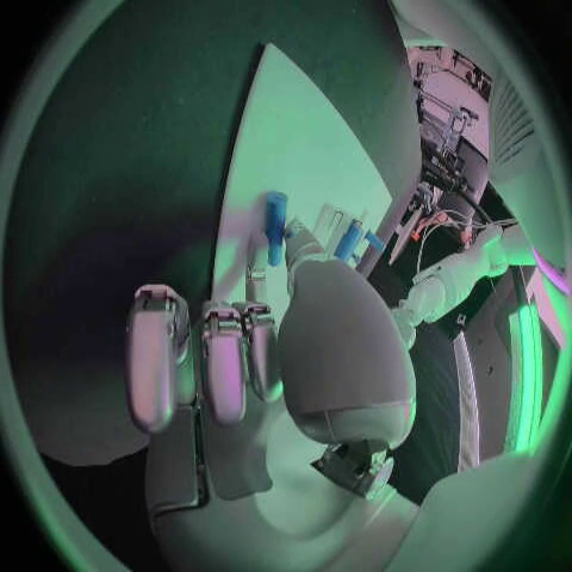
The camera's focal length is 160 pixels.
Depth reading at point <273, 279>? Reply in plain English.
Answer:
Relative to the camera, point <273, 279> sits at a depth of 17.4 centimetres.
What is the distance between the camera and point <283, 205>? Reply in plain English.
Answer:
Along the camera's viewing axis, point <283, 205> is 10.3 centimetres out.
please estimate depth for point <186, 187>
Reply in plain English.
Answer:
In this image, the depth of point <186, 187> is roughly 7.4 centimetres.
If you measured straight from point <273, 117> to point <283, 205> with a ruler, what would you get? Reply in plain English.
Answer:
The distance of point <273, 117> from point <283, 205> is about 4.7 centimetres.
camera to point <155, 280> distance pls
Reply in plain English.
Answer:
The z-distance from the camera to point <155, 280> is 8.8 centimetres.
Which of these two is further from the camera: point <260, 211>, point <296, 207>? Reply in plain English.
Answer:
Of point <260, 211> and point <296, 207>, the more distant from the viewpoint is point <296, 207>.
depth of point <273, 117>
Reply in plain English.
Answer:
The estimated depth of point <273, 117> from the camera is 7.8 centimetres.
